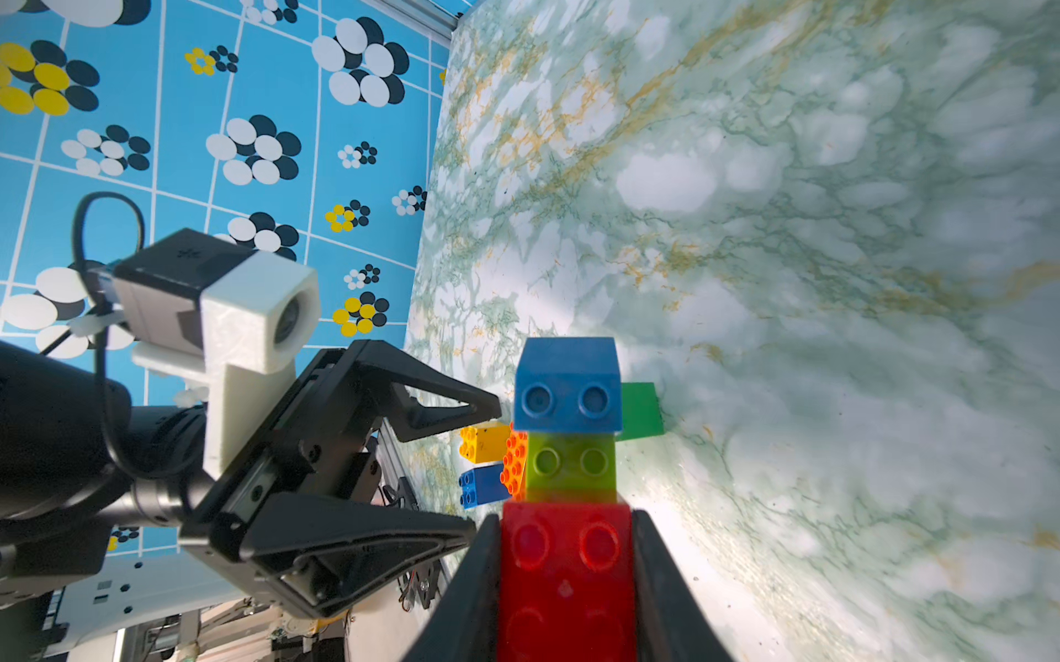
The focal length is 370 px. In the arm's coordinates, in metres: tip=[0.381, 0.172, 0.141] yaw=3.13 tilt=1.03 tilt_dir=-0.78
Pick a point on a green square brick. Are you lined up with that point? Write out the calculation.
Green square brick: at (568, 460)
Where the gripper would land if lowered straight down: (553, 535)
Gap right in the image: about -0.001 m
Gap up in the image: about 0.016 m
Image right, in the arm's axes = (cos(yaw), sin(yaw)) = (cos(3.13), sin(3.13)) = (-1.000, 0.012)
Image up, in the arm's axes = (-sin(yaw), cos(yaw)) = (-0.012, -1.000)
Move = gap right * image right + gap up * image up = -0.001 * (-1.000, 0.012) + 0.016 * (-0.012, -1.000) = (0.001, -0.016) m
Goal = tip + move = (0.381, 0.172) + (0.001, -0.016) = (0.382, 0.156) m
Length of the move = sqrt(0.001^2 + (-0.016)^2) = 0.016 m
Lined up (within 0.02 m)? 0.016 < 0.02, so yes
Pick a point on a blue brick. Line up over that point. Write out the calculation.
Blue brick: at (568, 380)
Where the gripper would land if lowered straight down: (553, 535)
Gap right in the image: about 0.001 m
Gap up in the image: about 0.037 m
Image right, in the arm's axes = (cos(yaw), sin(yaw)) = (cos(3.13), sin(3.13)) = (-1.000, 0.012)
Image up, in the arm's axes = (-sin(yaw), cos(yaw)) = (-0.012, -1.000)
Move = gap right * image right + gap up * image up = 0.001 * (-1.000, 0.012) + 0.037 * (-0.012, -1.000) = (-0.001, -0.037) m
Goal = tip + move = (0.381, 0.172) + (-0.001, -0.037) = (0.380, 0.135) m
Length of the move = sqrt((-0.001)^2 + (-0.037)^2) = 0.037 m
Lined up already (within 0.02 m)? 0.037 >= 0.02, so no
